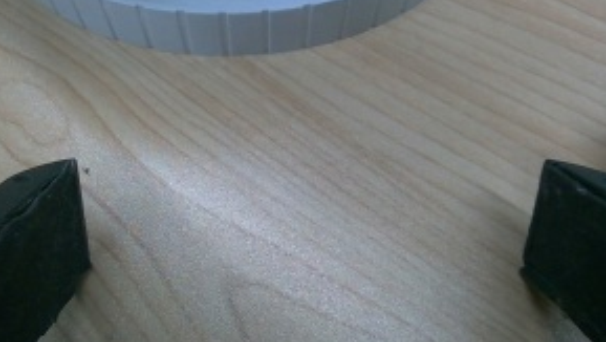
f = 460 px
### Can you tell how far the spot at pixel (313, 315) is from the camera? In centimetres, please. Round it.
9 centimetres

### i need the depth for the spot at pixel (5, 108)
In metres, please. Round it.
0.11 metres

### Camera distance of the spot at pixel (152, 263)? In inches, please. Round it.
4 inches

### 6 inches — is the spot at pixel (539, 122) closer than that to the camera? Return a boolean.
true

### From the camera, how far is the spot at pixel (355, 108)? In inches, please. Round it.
4 inches

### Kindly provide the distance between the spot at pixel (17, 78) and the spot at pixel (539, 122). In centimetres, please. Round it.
13 centimetres

